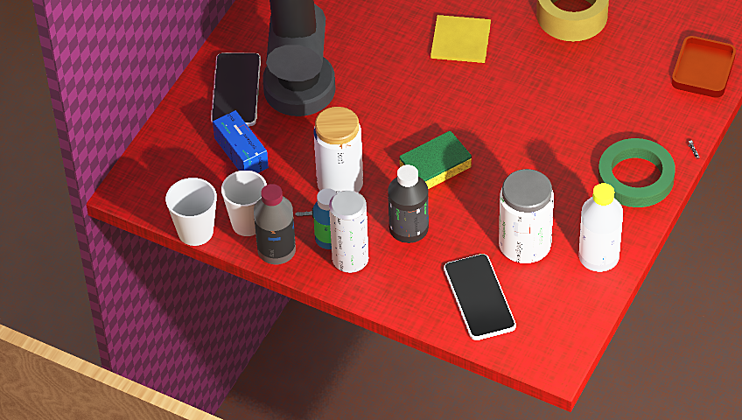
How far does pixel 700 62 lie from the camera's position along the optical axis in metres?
3.95

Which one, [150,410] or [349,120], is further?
[349,120]

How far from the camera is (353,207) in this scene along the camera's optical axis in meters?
3.63

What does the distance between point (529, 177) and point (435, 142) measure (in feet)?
0.76

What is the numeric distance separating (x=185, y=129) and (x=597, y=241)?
26.48 inches

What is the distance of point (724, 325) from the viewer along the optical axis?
15.638 ft

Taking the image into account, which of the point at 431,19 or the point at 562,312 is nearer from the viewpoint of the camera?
the point at 562,312

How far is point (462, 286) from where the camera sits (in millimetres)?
3695

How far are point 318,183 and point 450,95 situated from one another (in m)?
0.27

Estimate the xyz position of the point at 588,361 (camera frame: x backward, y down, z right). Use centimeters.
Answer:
(-361.9, 21.4, 30.7)

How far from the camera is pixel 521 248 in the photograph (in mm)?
3694

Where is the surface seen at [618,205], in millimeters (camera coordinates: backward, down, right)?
(-3641, -7, 351)

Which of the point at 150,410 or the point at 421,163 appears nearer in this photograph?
the point at 150,410

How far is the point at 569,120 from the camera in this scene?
12.772ft

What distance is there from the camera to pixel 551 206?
3651 mm

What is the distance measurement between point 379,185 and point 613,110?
38.4cm

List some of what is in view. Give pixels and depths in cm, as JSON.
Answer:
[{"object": "jar", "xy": [338, 150], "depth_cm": 371.0}, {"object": "cup", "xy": [192, 210], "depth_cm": 377.9}]

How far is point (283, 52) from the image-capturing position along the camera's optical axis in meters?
3.81
